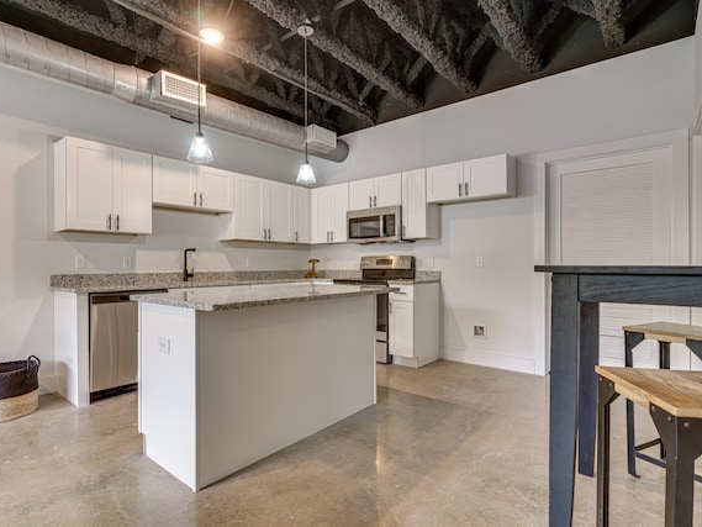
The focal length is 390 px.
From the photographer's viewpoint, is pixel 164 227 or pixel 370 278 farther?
pixel 370 278

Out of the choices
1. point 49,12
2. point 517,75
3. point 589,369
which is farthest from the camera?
point 517,75

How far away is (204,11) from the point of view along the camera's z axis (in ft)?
10.1

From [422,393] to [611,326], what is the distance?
1938 mm

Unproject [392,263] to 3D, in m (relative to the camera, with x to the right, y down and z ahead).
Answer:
(0.52, 0.00, 4.90)

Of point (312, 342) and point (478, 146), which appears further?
point (478, 146)

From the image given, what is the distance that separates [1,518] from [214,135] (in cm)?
407

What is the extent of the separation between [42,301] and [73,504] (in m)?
2.26

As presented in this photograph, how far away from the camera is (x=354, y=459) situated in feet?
7.27

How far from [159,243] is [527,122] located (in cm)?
410

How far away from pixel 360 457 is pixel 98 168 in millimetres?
3237

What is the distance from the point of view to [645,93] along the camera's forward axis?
3492mm

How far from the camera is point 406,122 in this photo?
4960mm

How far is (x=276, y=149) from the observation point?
18.0 ft

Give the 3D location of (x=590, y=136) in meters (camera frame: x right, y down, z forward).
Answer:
(2.26, -1.20, 3.76)

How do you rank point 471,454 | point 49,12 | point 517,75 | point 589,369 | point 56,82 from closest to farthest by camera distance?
point 589,369 < point 471,454 < point 49,12 < point 56,82 < point 517,75

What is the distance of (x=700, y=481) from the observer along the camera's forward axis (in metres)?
1.88

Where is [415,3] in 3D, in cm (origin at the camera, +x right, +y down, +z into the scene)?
(55, -225, 339)

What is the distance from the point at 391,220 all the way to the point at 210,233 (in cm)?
219

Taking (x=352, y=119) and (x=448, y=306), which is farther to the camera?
(x=352, y=119)

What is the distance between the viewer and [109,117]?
3.74 m

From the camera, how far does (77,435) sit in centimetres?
248

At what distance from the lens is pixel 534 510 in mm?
1788
